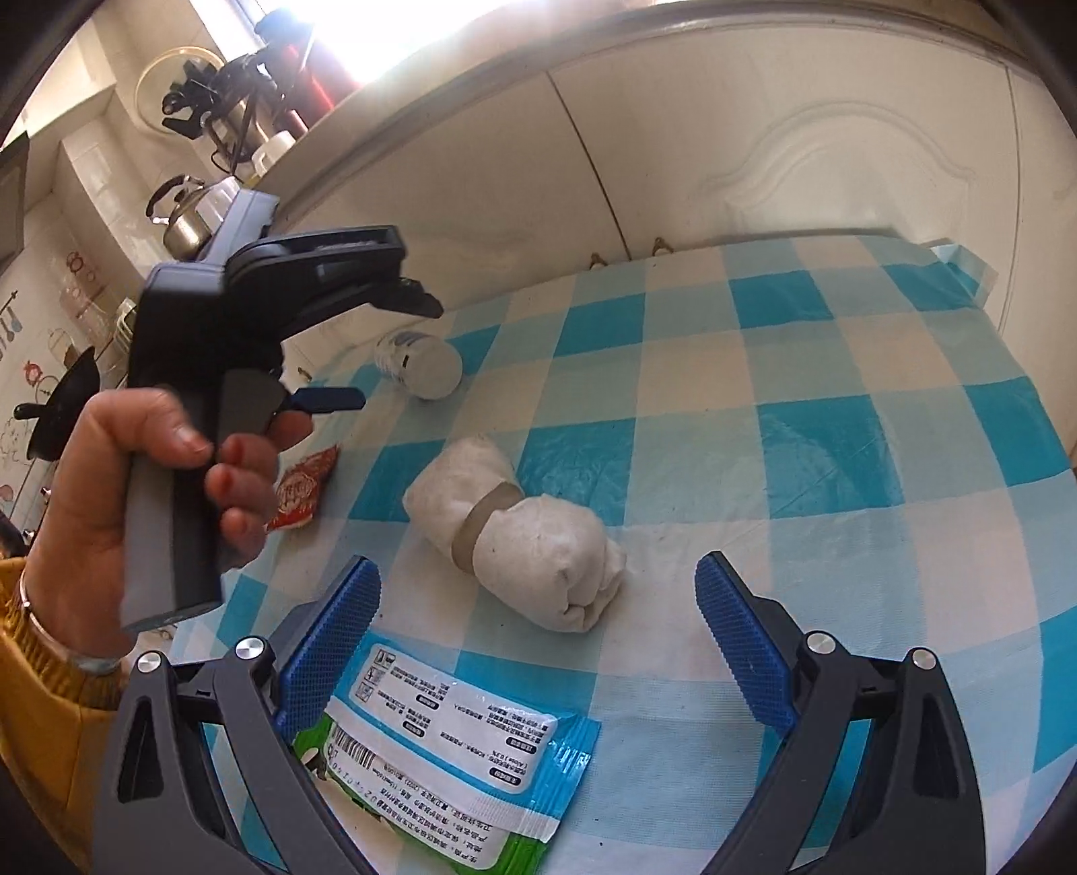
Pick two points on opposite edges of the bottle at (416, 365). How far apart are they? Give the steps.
True size ≈ 3.7 cm
Endpoints: (402, 384), (438, 337)
Size in pixels = √((438 - 402)² + (384 - 337)²) = 59 px
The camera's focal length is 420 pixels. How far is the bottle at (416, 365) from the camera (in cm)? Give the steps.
Depth = focal length · true size / size in pixels = 420 · 3.7 / 59 = 26.3 cm
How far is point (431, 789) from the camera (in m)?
0.097
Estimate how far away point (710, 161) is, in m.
0.221
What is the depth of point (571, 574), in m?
0.116
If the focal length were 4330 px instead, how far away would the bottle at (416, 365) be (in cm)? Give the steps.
Depth = focal length · true size / size in pixels = 4330 · 3.7 / 59 = 271.5 cm
